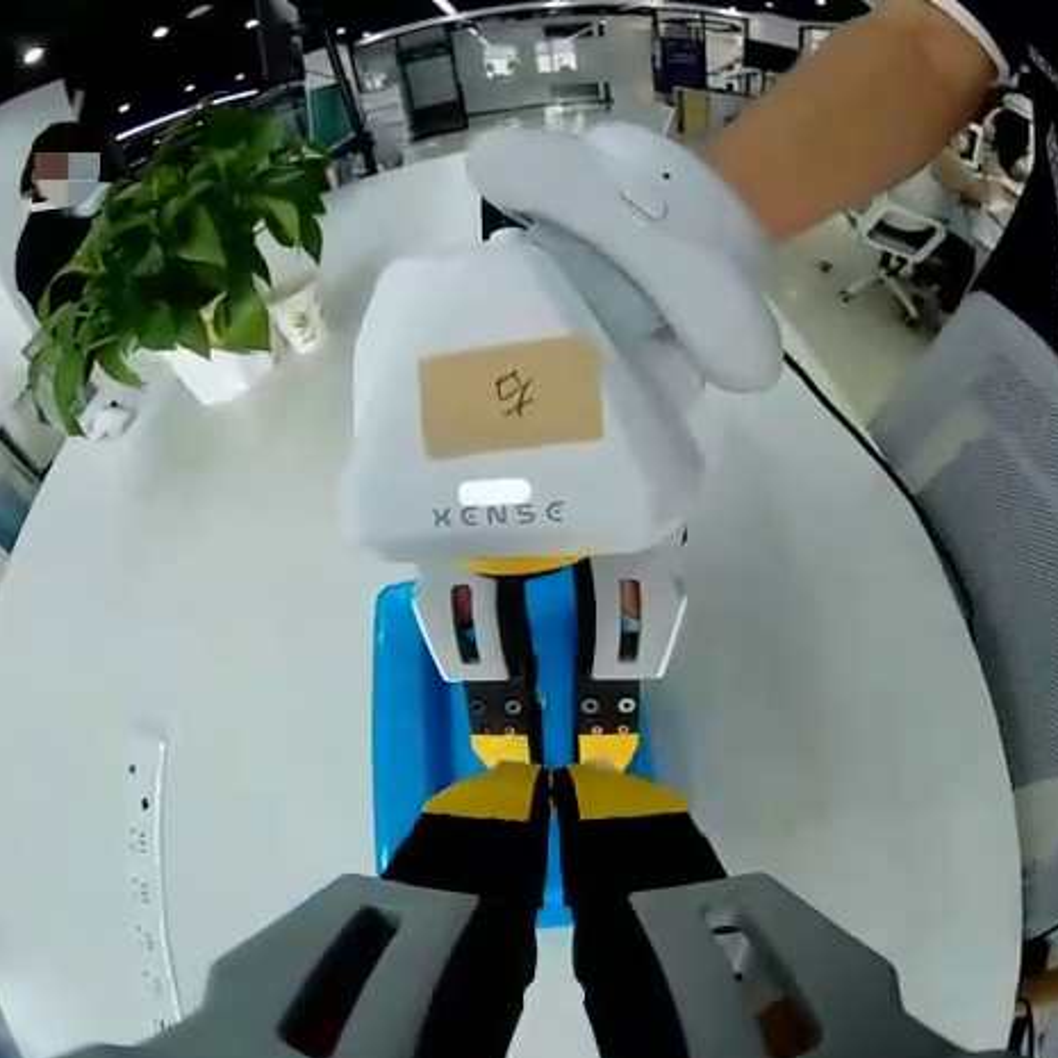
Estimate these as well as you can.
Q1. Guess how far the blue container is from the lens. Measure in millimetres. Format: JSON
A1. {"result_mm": 240}

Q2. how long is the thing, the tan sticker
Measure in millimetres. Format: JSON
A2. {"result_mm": 25}

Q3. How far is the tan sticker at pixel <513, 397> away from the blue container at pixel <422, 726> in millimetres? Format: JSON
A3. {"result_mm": 222}

